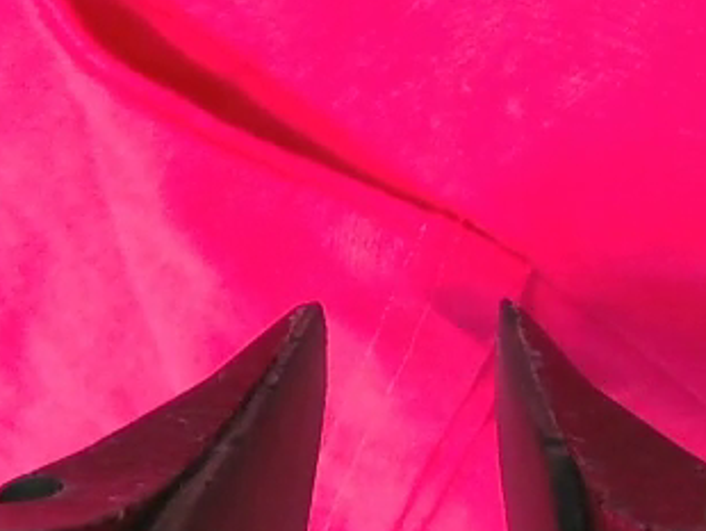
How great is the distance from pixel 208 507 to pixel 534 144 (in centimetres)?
9.1

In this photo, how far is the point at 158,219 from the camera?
0.17 meters

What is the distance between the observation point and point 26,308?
22.8 cm

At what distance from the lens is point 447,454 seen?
192 mm

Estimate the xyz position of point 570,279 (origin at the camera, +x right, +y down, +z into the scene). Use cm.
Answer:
(3.9, 0.2, 16.0)

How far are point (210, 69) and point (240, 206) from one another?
26 millimetres

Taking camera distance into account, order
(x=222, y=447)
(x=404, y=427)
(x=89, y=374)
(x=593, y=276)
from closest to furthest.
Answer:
(x=222, y=447) → (x=593, y=276) → (x=404, y=427) → (x=89, y=374)

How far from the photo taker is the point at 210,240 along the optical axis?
0.17 m

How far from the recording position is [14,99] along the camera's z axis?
0.20 metres

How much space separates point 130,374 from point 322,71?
0.10m

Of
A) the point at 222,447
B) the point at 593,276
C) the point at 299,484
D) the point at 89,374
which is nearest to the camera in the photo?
the point at 222,447

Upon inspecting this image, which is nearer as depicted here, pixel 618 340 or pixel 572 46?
pixel 572 46

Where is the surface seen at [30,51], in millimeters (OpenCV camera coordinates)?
(-65, -44, 187)

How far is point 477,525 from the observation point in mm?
204

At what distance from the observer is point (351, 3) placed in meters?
0.15

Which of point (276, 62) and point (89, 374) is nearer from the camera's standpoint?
point (276, 62)

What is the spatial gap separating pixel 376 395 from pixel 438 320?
0.99 inches

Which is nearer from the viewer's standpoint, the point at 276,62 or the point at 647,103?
the point at 647,103

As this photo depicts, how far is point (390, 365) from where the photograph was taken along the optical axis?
0.598 feet

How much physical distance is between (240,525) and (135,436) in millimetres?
14

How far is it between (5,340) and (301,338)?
13.4 cm

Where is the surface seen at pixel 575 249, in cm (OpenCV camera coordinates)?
(3.9, -0.3, 15.6)

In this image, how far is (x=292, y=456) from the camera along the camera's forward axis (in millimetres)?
123
